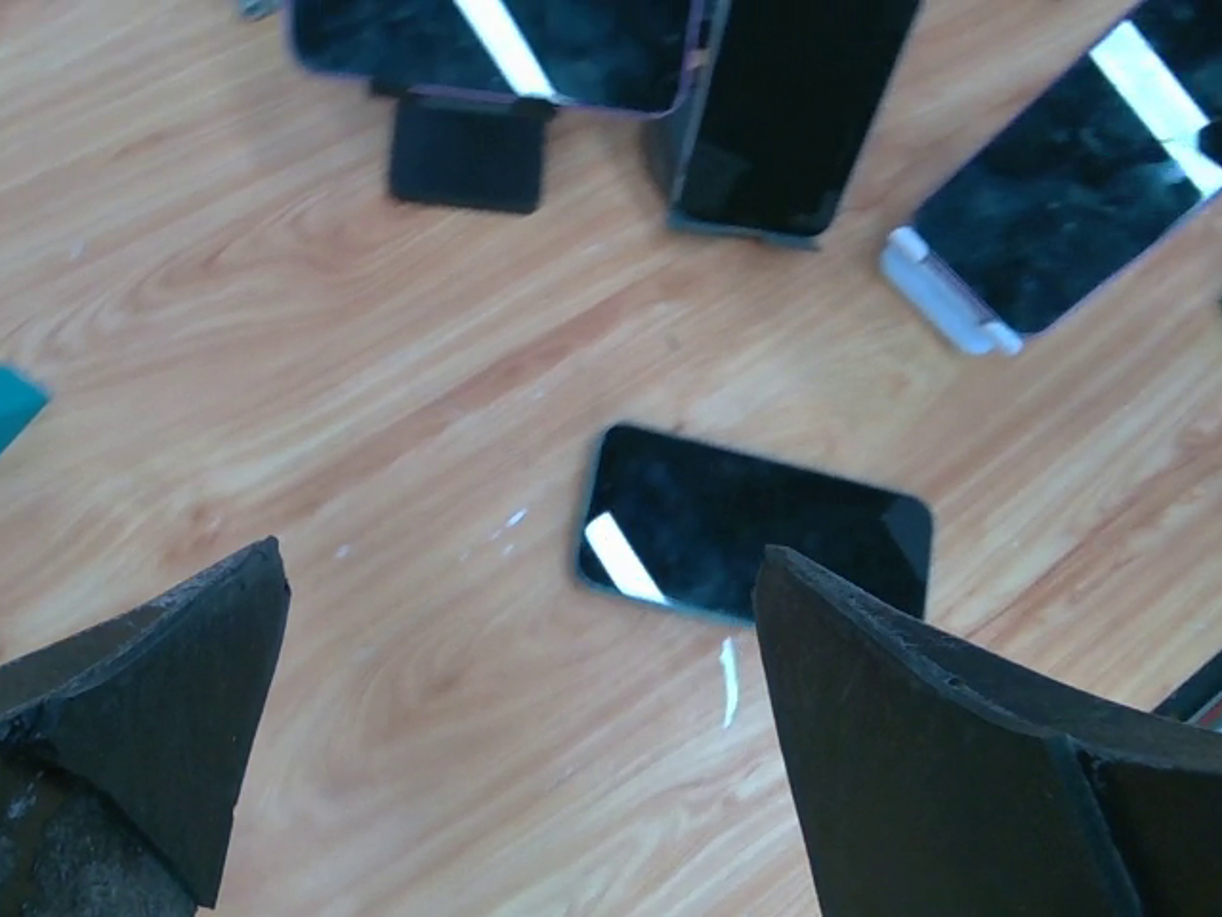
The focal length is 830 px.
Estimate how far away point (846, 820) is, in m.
0.11
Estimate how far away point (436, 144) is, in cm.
37.2
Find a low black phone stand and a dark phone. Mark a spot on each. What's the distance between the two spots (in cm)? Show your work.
Low black phone stand: pixel (464, 144), depth ≈ 37.3 cm
Dark phone: pixel (802, 56), depth ≈ 31.1 cm
Difference across the image ≈ 13.3 cm
Depth difference = 37.3 - 31.1 = 6.2 cm
Total distance = √(difference across the image² + depth difference²) = √(13.3² + 6.2²) = 14.7 cm
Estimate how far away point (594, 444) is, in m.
0.35
